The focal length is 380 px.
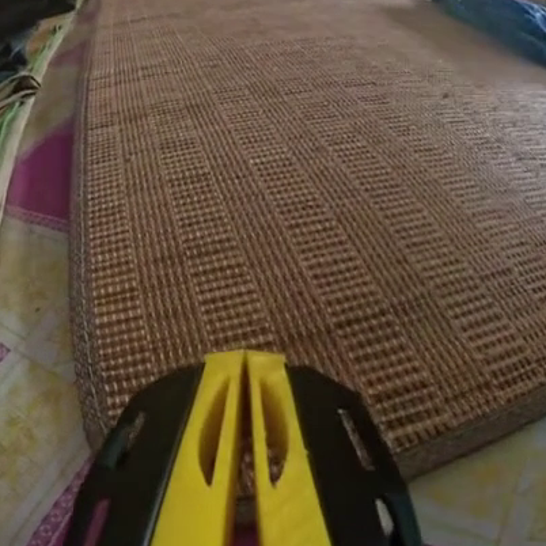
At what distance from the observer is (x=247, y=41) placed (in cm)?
59.3

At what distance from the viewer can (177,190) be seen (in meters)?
0.34

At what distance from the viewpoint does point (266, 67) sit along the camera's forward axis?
51.1cm

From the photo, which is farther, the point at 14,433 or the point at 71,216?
the point at 71,216

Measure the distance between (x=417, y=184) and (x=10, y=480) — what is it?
402mm

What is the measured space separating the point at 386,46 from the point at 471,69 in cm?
14.2

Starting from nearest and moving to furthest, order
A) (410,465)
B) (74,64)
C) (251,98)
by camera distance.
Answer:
(410,465), (251,98), (74,64)

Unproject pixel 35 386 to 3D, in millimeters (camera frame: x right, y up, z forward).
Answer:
(-172, -75, 236)

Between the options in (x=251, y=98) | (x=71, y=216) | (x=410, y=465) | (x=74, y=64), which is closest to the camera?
(x=410, y=465)

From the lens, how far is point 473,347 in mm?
235

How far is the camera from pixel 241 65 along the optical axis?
51.9 cm

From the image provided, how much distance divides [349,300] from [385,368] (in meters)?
0.05

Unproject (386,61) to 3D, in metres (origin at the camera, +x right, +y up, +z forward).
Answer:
(0.170, 0.325, 0.534)

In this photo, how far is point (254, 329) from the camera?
24.2cm

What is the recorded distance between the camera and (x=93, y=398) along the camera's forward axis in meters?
0.21

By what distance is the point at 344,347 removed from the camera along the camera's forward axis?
0.23 m

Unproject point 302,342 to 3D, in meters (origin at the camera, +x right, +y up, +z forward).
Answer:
(0.018, -0.043, 0.236)

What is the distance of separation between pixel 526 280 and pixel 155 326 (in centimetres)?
28.3

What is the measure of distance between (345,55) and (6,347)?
0.58 meters

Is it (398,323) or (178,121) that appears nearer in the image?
(398,323)

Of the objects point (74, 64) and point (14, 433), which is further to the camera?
point (74, 64)

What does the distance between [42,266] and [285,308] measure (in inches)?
8.85

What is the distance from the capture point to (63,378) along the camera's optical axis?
240 mm
